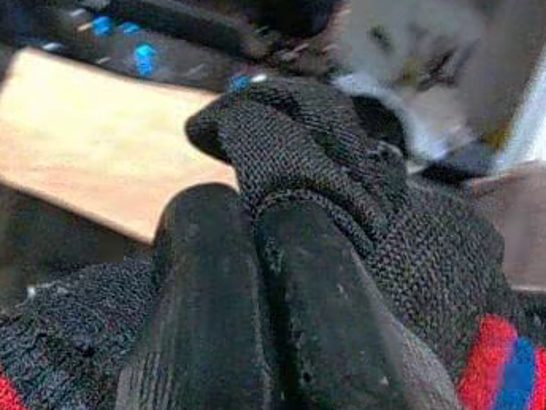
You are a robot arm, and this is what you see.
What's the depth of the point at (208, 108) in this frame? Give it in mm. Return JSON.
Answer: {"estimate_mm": 125}
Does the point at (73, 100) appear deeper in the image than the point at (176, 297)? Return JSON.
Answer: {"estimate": true}
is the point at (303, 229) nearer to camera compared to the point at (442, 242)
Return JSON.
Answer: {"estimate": true}
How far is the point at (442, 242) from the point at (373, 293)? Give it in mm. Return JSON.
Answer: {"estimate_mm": 38}
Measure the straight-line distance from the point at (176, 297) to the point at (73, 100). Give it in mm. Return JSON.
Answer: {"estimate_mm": 477}
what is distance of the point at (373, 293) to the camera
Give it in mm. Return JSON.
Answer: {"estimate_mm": 72}
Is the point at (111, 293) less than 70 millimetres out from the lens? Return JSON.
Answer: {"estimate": false}
